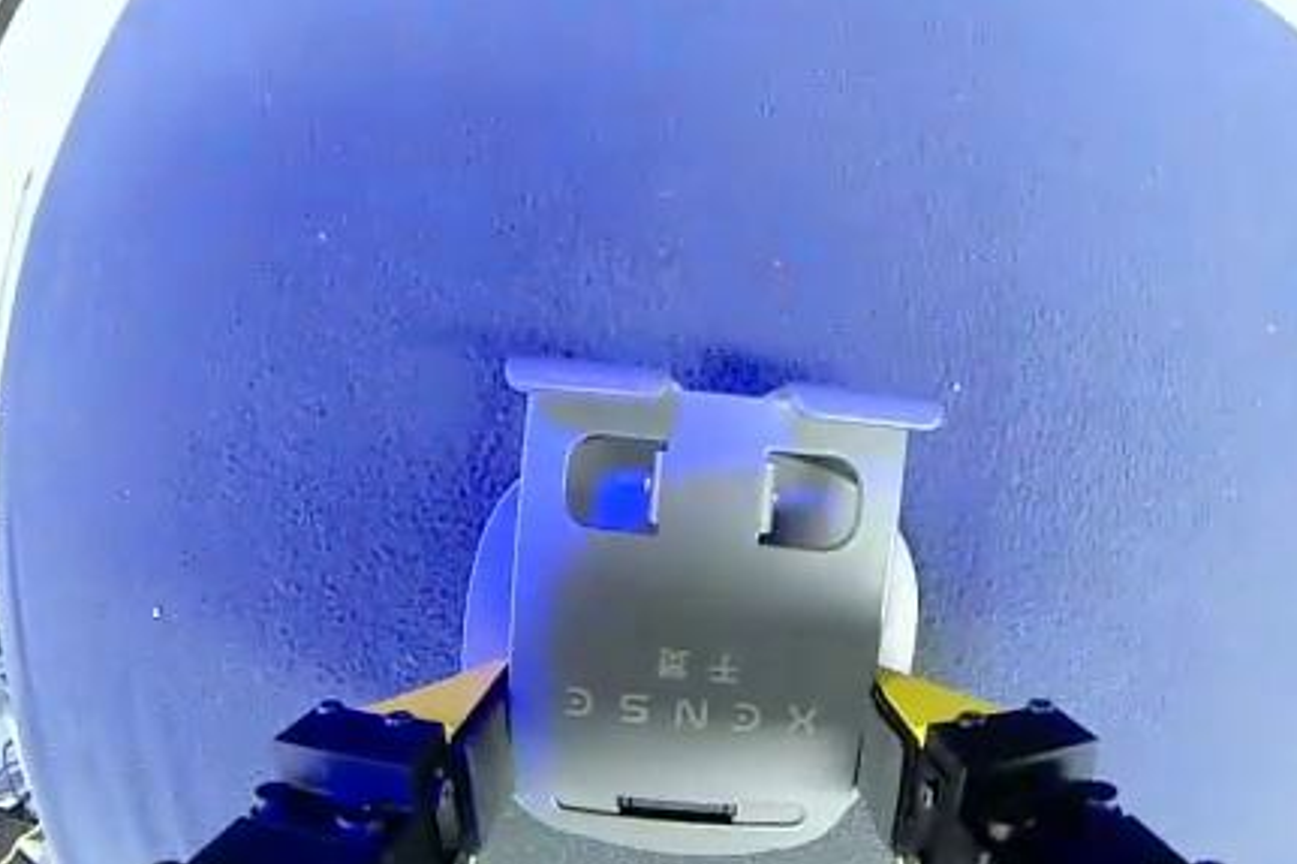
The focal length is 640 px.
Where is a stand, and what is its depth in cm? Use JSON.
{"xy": [690, 606], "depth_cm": 9.1}
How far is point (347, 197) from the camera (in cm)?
11.3
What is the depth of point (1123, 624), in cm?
11.1
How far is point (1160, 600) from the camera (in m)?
0.111
